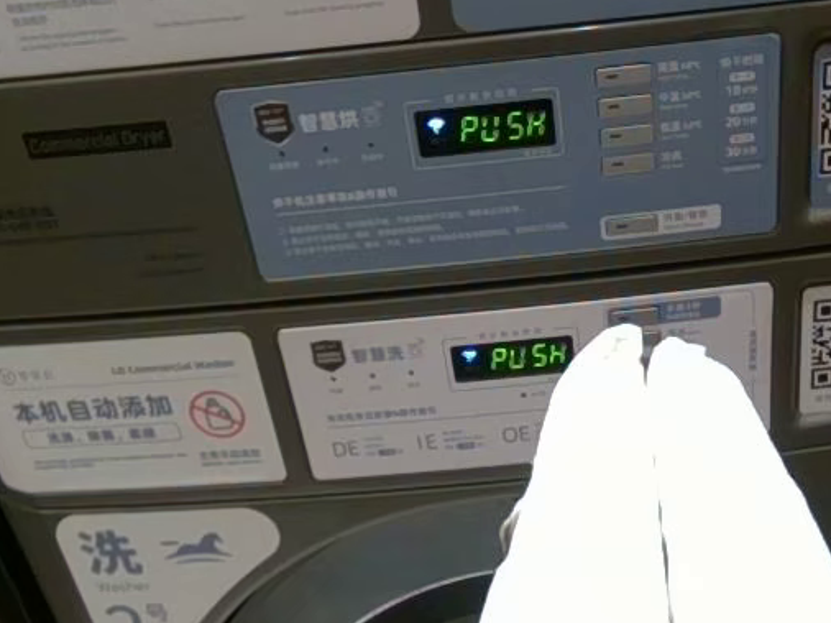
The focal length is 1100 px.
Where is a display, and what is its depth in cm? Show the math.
Location: (490, 125)
Edge pixels: (417, 135), (556, 121)
Apparent size = sqrt((556 - 417)^2 + (135 - 121)^2) = 140 px
Actual size ≈ 7.1 cm
Distance from the camera = focal length * actual size / apparent size = 1100 * 7.1 / 140 = 55.8 cm
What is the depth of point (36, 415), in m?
0.65
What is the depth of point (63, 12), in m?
0.52
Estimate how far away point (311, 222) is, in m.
0.58
